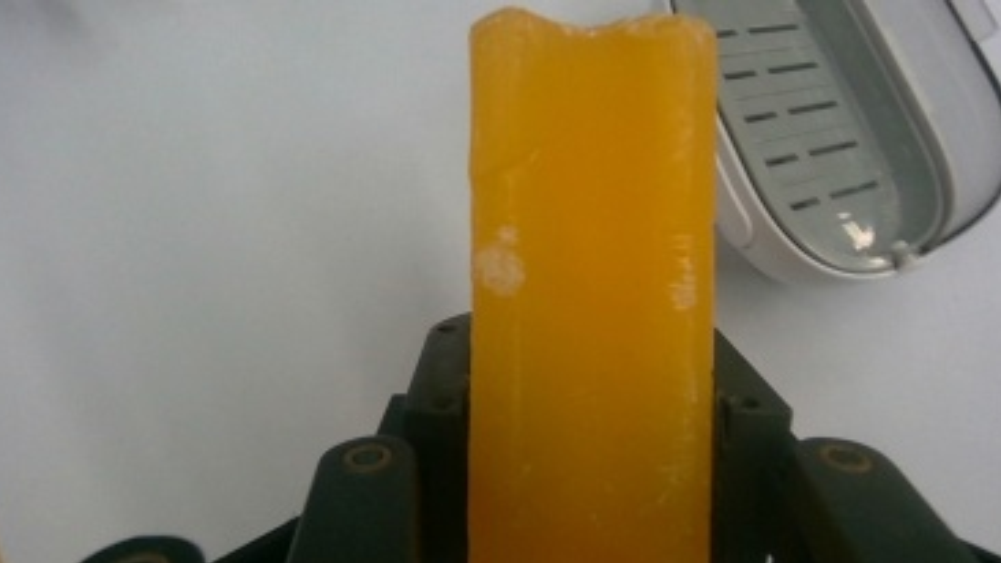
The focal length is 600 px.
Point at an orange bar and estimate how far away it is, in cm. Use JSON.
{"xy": [594, 105], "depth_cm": 7.3}
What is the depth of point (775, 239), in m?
0.176
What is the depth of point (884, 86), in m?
0.204
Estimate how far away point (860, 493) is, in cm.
6.4
